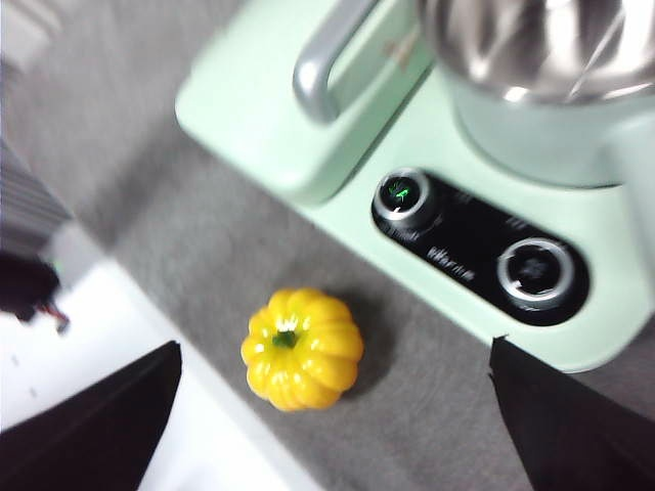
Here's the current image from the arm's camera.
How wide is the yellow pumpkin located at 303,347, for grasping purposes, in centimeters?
8.3
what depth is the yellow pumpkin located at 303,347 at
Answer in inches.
11.5
